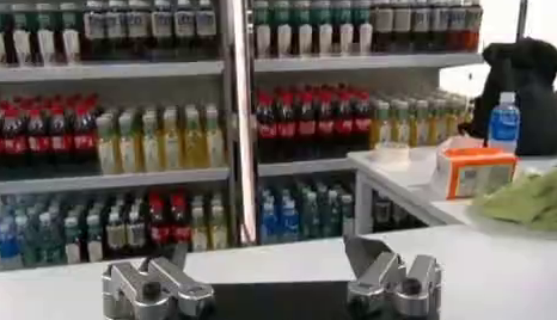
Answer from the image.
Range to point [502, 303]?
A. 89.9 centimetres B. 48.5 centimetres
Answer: B
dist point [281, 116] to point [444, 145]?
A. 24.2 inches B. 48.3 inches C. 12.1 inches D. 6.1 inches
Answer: A
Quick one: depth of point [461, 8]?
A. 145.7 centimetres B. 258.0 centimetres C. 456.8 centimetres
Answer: A
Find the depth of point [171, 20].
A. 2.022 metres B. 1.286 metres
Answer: B
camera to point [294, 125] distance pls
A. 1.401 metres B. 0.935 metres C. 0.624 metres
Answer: A
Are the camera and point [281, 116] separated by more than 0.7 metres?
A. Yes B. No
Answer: A
